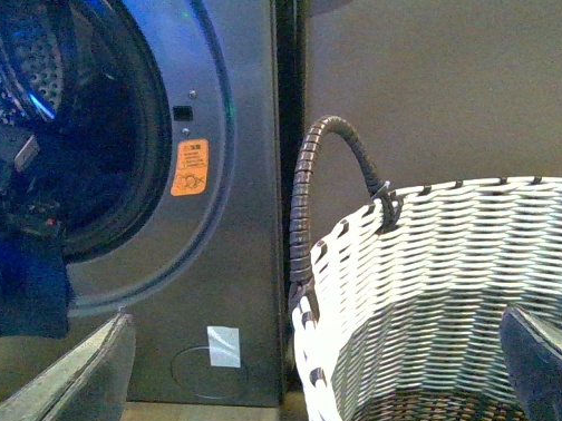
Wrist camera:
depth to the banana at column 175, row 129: no banana in this image
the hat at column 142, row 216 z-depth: not in the image
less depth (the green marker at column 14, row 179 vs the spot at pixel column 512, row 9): no green marker in view
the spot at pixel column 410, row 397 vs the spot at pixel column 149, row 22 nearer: the spot at pixel column 149, row 22
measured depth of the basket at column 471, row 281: 17.5 in
